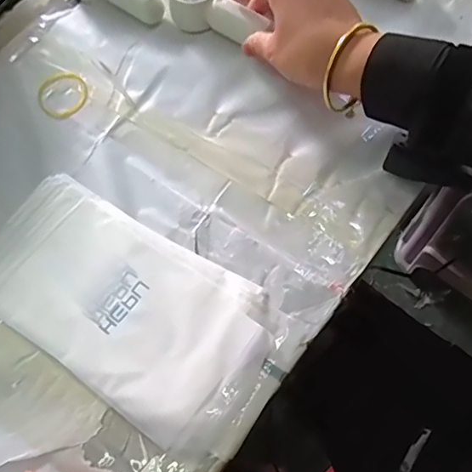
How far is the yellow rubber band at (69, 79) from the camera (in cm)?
45.9
